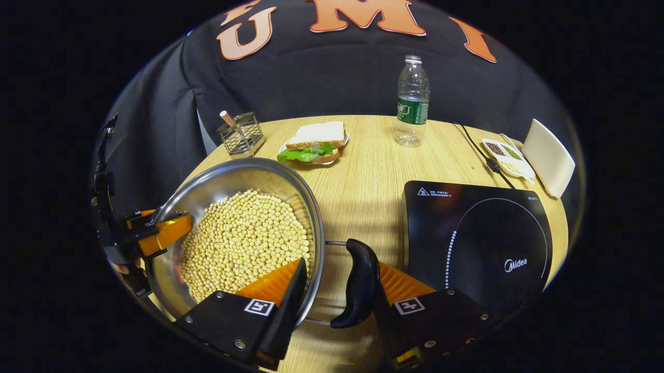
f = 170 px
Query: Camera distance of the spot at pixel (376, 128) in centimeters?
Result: 40.2 centimetres.
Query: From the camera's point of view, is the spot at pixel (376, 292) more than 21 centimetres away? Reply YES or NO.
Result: NO.
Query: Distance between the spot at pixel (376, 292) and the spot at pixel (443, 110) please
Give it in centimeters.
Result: 62.7 centimetres.
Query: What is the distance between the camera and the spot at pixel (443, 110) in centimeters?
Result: 41.5 centimetres.
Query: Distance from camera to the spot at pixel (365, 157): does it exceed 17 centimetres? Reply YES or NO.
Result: YES.
